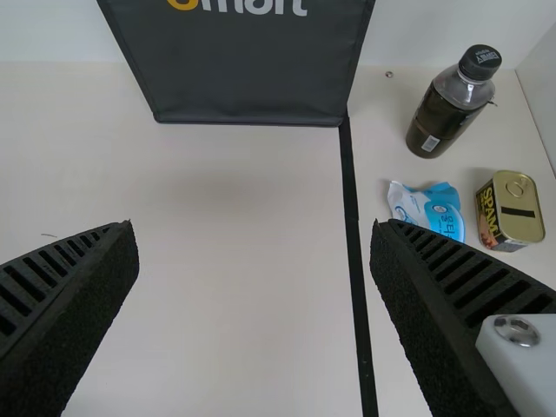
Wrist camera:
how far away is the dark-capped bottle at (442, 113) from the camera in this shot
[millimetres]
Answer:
426mm
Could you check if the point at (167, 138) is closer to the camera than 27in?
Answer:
yes
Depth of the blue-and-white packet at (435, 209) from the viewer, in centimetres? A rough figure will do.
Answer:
41cm
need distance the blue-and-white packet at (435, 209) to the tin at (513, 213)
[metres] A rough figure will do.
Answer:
0.11m
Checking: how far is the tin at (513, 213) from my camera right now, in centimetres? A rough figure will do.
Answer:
43cm
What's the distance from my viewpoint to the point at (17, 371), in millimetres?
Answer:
62mm
